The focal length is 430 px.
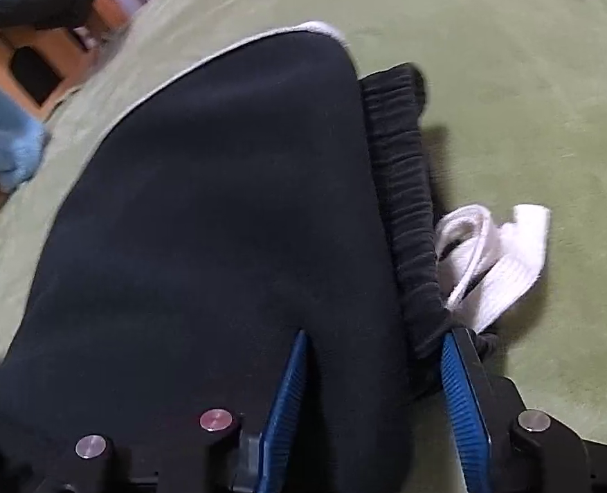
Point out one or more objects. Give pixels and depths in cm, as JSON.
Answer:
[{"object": "pants", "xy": [229, 231], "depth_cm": 17.2}, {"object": "white drawstring", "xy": [488, 252], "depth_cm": 13.9}, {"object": "ribbed waistband", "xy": [402, 190], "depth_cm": 15.4}]

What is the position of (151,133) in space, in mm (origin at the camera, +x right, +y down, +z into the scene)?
(-91, -65, 235)

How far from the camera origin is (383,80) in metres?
0.18

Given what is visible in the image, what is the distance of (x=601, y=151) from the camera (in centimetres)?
15.9

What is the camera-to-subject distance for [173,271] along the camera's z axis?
7.10 inches

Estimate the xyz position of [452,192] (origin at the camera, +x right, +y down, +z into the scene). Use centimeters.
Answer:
(7.1, -2.6, 19.3)

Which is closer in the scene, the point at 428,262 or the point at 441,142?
the point at 428,262

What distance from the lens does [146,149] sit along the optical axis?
23.5 cm

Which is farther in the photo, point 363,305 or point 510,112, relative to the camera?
point 510,112

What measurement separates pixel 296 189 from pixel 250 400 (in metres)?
0.09

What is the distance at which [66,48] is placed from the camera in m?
0.97

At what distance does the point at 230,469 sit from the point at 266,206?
10.9 cm

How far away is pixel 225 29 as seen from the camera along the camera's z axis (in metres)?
0.54

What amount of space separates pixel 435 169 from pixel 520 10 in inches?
6.57

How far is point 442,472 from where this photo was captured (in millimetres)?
132

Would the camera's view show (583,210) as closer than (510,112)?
Yes

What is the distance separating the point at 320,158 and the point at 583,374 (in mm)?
127

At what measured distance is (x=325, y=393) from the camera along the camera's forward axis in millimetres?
120
